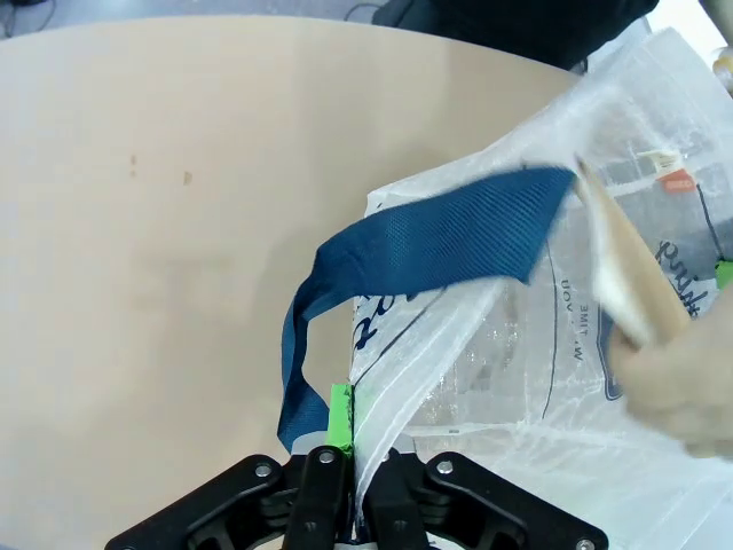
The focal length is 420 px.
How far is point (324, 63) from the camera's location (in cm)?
37.8

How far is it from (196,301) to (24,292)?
18.7 centimetres

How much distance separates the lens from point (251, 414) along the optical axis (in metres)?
0.37

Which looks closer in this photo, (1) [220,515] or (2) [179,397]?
(1) [220,515]

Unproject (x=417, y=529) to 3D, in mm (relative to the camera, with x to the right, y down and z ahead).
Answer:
(10, 50, 73)

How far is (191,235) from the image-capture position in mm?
354

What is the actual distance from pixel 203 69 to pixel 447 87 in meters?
0.25

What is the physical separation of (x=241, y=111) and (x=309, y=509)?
0.37m

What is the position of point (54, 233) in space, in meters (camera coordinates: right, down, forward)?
(-0.299, -0.046, 0.317)

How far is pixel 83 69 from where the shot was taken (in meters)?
0.32

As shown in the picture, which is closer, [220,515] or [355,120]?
[220,515]

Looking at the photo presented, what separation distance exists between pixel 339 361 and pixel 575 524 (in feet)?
1.07

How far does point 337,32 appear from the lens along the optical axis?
37.9 centimetres

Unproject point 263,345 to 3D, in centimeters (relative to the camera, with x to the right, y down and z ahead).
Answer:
(-9.4, 5.9, 37.3)

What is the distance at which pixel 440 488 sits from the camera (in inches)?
3.55

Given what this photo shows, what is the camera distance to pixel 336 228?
386 millimetres

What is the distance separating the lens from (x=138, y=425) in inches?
13.45

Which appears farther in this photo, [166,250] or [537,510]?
[166,250]

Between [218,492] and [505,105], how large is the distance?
465mm

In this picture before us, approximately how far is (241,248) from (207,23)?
24.0cm

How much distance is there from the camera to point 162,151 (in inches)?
13.54
